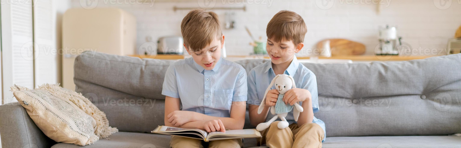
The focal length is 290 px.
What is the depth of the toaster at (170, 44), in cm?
374.8
